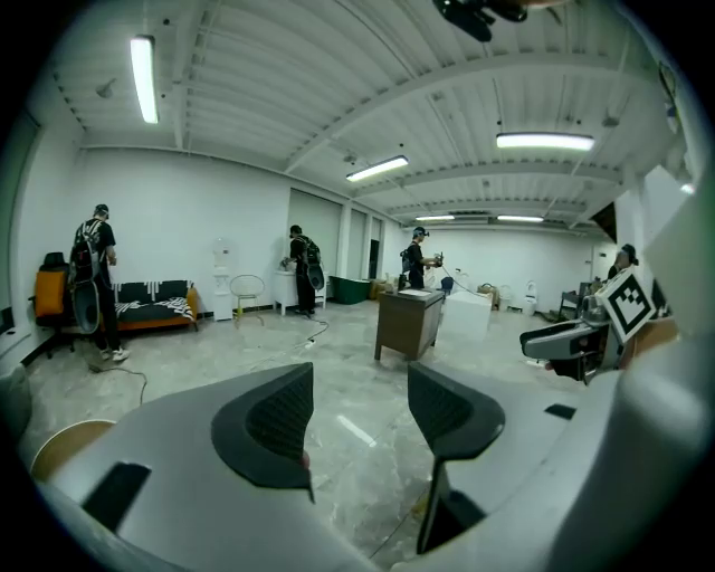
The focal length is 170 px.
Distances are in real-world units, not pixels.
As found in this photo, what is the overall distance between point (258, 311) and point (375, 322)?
2.247 metres

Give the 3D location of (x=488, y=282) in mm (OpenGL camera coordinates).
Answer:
(4039, 12, -4696)

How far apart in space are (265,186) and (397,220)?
4.311 meters

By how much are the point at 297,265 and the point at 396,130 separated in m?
2.651

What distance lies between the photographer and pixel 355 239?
16.324 ft

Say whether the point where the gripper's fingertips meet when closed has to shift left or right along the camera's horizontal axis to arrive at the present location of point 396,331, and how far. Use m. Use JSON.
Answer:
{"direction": "right", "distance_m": 0.310}

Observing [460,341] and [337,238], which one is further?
[337,238]

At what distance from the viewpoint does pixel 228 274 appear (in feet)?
7.316

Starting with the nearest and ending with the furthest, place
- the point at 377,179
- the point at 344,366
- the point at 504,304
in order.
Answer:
the point at 344,366 < the point at 377,179 < the point at 504,304

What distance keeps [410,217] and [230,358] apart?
19.644ft

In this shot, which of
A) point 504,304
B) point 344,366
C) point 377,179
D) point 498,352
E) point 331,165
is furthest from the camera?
point 504,304

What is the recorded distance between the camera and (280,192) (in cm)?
295.2

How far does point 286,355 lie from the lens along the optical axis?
5.412 ft

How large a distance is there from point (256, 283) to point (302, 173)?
7.879 ft

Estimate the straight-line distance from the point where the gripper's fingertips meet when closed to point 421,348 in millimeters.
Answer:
1652

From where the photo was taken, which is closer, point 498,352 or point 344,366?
point 344,366

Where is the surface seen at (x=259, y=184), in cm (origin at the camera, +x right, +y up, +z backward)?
(-194.0, 183.3, -260.3)

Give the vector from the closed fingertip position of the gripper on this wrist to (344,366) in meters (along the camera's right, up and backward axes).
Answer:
(-0.196, -0.803, -1.479)

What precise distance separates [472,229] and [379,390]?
18.741ft

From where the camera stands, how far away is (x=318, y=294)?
3.520 meters

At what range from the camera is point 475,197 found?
3.505 m

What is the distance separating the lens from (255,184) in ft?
8.347

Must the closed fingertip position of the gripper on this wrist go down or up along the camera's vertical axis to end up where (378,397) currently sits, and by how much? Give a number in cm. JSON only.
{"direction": "down", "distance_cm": 87.1}

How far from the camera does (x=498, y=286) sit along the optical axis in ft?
14.741

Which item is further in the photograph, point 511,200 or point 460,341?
point 511,200

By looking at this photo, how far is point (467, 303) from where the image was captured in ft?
7.910

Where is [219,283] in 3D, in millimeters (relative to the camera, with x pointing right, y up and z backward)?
(-2232, -12, -2149)
